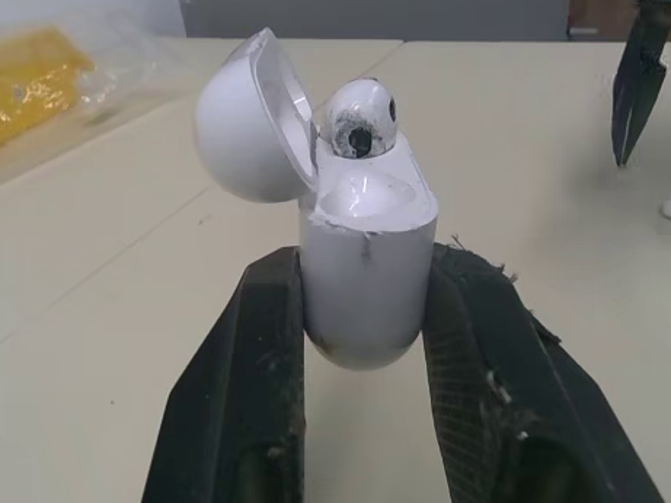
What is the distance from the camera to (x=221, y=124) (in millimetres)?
74

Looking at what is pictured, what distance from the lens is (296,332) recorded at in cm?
7.2

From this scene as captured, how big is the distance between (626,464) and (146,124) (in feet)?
1.644

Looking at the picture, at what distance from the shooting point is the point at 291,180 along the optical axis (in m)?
0.078

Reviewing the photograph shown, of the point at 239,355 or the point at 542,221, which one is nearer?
the point at 239,355

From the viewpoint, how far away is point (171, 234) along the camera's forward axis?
0.329 m

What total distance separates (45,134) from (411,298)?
0.470 m

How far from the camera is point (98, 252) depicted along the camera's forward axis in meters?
0.321

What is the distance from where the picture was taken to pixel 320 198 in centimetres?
7.9

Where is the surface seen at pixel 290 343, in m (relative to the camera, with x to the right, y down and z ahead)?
(-0.005, 0.011, 0.069)

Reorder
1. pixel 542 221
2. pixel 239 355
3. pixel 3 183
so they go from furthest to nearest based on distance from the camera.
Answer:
pixel 3 183, pixel 542 221, pixel 239 355

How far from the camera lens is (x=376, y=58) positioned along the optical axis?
0.614 metres

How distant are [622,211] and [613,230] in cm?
2.1

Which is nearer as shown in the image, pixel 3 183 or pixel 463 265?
pixel 463 265

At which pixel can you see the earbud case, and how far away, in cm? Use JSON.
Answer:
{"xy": [366, 259], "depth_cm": 7.7}

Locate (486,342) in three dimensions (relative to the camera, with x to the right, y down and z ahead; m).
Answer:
(0.018, 0.011, 0.068)

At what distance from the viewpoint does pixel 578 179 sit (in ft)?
1.085

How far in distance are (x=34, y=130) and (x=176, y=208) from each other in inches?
8.11
